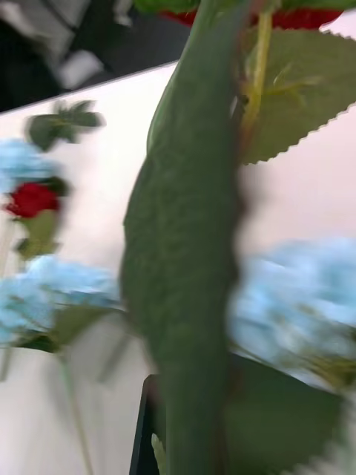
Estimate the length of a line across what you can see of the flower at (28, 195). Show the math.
True size: about 5.5 cm
Edges: (25, 183), (35, 216)
Size in the image = sqrt((35 - 25)^2 + (216 - 183)^2) = 34 px
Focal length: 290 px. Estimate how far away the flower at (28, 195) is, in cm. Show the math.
Distance from the camera = focal length * true size / size in the image = 290 * 5.5 / 34 = 46.9 cm
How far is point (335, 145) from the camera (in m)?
0.27
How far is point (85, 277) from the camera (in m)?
0.34
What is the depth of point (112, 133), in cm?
48.2
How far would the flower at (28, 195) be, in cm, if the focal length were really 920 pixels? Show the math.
Distance from the camera = focal length * true size / size in the image = 920 * 5.5 / 34 = 148.8 cm
